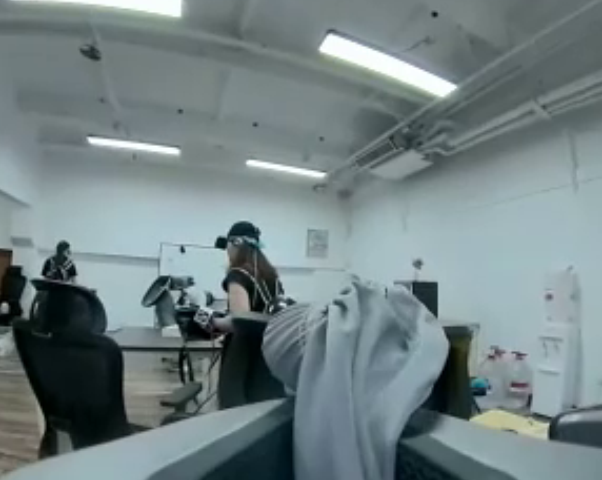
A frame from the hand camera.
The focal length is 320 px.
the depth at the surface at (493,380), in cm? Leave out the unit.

280.6

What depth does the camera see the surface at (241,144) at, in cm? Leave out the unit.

487.0

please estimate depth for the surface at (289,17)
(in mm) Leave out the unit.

2743

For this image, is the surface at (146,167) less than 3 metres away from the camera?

No

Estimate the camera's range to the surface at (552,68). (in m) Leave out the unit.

2.465

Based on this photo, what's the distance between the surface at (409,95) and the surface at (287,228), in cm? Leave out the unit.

319.7

